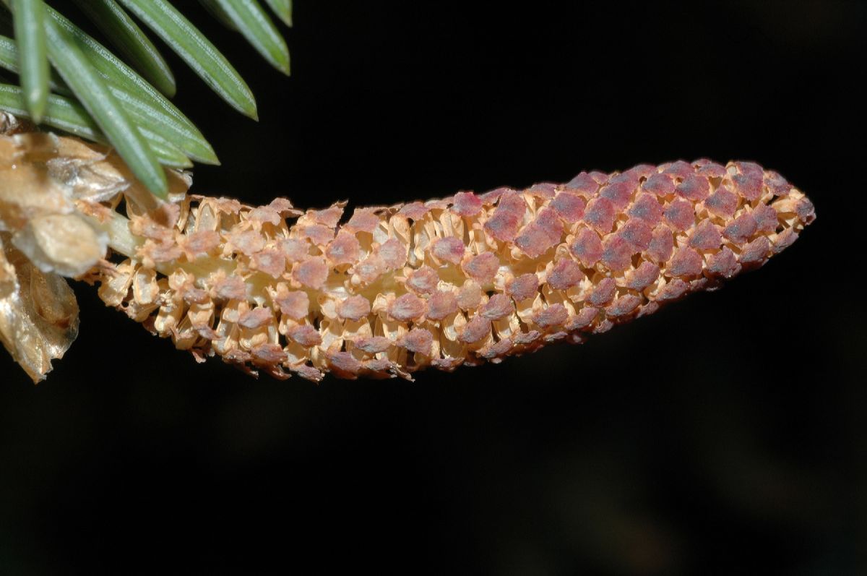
(1) Estimate the distance between the camera and the male pollen cone seen at (445, 269).
Solution: about 5.0 cm
(2) Along the viewing direction, how far away is the point at (613, 256)?
Solution: about 5.0 cm
(3) Camera distance of the point at (110, 194)?
Solution: about 4.7 cm
